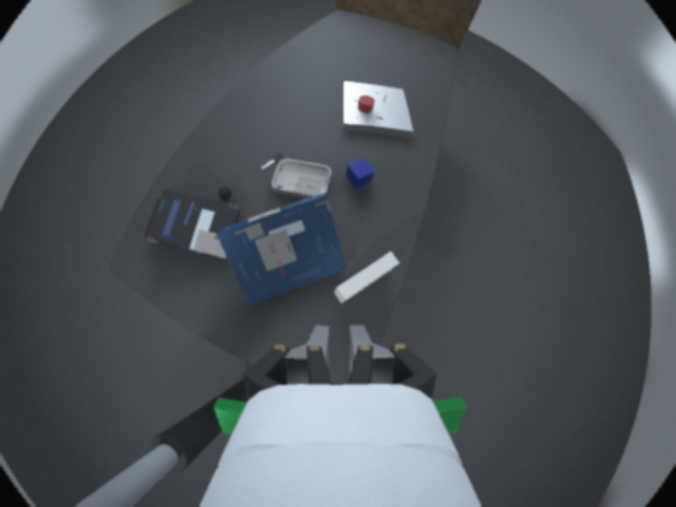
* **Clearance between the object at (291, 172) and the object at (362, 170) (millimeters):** 32 mm
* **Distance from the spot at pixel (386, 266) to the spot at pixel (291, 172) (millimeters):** 280 mm
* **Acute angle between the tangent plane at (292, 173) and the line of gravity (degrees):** 90 degrees
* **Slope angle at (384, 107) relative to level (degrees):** 0 degrees
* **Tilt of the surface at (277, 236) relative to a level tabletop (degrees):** 40 degrees
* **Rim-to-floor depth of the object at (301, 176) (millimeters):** 13 mm
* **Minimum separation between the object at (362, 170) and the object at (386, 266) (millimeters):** 158 mm
